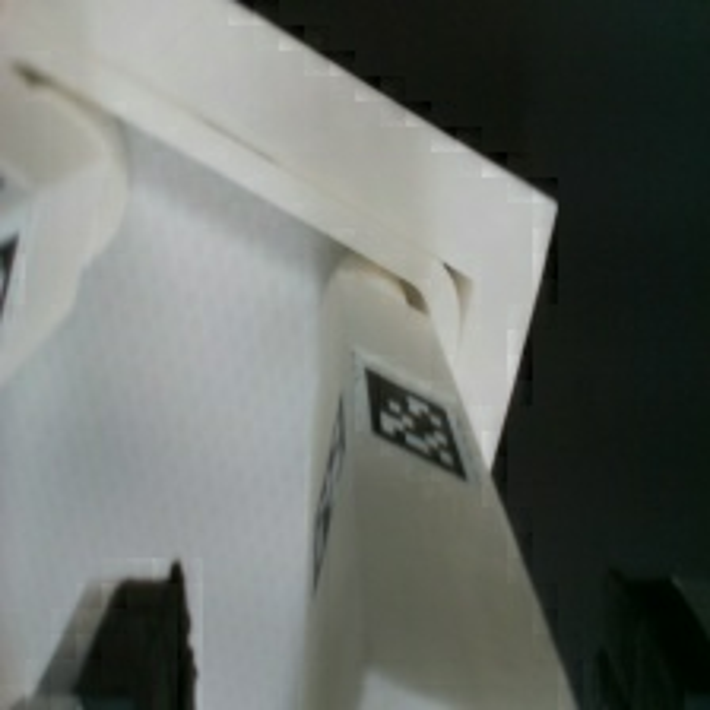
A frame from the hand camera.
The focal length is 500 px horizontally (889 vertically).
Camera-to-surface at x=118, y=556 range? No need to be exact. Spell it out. Twenty centimetres.
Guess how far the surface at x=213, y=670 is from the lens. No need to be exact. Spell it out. Twenty-one centimetres.
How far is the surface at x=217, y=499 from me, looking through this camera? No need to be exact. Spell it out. Twenty centimetres.
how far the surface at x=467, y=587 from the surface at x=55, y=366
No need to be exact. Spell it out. Seventeen centimetres.
